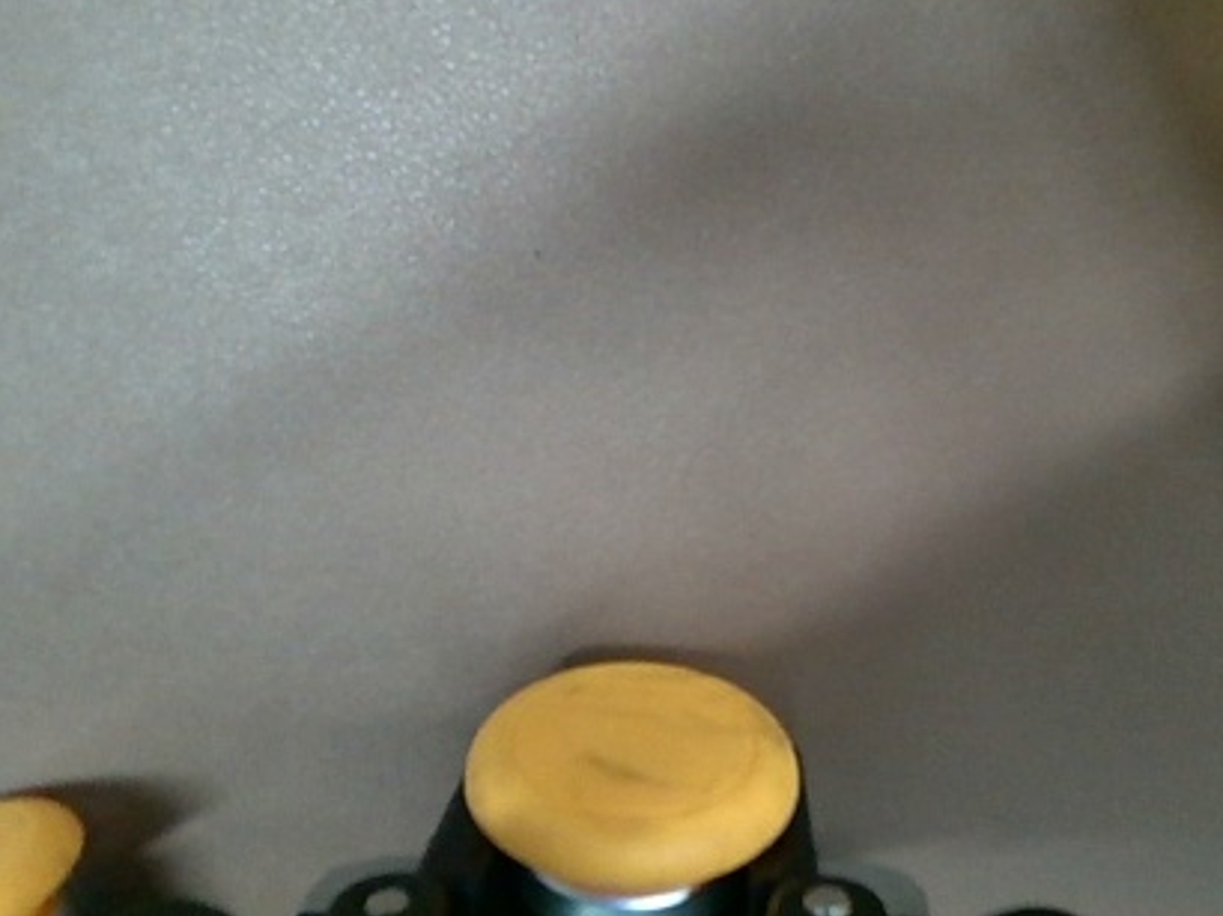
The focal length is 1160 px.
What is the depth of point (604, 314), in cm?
14.5
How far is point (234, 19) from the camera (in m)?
0.14
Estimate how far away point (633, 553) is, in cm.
15.3
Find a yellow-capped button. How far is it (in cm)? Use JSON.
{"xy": [630, 780], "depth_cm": 13.1}
